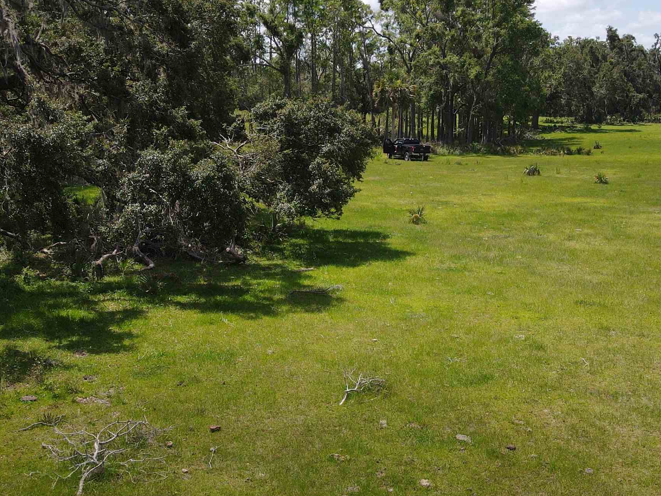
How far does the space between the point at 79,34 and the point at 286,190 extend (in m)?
7.22

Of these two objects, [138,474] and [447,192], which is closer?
[138,474]

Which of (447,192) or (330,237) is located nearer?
(330,237)

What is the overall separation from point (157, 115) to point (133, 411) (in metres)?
10.9

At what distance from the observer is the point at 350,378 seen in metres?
11.5

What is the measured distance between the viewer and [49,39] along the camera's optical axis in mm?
18839

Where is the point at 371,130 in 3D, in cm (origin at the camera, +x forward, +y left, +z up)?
(2324, -149, 417)

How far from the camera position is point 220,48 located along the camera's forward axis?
70.4 feet

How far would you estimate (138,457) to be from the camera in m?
8.91

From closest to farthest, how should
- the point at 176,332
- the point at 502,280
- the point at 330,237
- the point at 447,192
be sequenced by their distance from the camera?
the point at 176,332, the point at 502,280, the point at 330,237, the point at 447,192

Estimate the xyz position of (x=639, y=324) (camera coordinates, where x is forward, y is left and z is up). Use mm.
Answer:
(14319, -6970, -1723)

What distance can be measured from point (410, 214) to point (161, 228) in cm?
1394

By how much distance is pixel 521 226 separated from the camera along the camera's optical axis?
26.3 metres

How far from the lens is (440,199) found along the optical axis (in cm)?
3397

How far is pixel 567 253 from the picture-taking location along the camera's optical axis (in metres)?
21.3

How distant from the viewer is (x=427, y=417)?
10.2m

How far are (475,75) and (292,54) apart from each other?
849 inches

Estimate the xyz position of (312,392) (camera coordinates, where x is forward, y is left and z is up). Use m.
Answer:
(11.11, 0.29, -2.49)

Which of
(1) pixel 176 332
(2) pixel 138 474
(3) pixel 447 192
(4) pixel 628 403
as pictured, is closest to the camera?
(2) pixel 138 474

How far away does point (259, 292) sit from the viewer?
17.4m

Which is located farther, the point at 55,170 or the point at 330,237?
the point at 330,237

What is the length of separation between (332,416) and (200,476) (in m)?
2.51

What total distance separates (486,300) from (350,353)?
5.02 m
